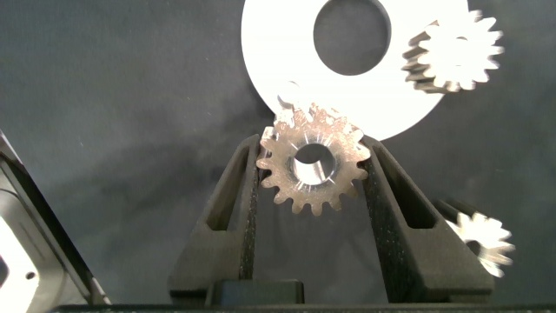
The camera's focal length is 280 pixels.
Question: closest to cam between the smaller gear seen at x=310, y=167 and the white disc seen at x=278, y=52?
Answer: The smaller gear

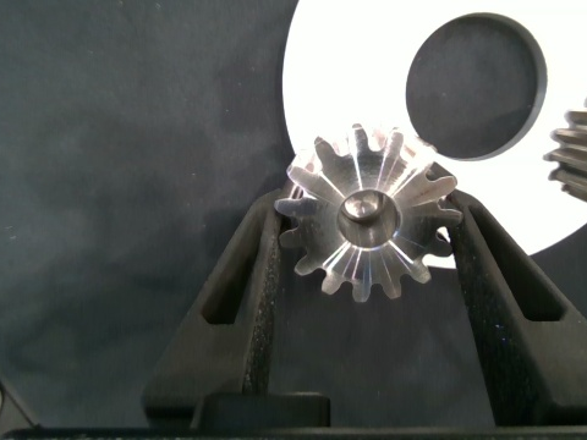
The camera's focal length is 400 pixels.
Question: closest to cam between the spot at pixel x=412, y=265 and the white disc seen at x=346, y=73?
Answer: The spot at pixel x=412, y=265

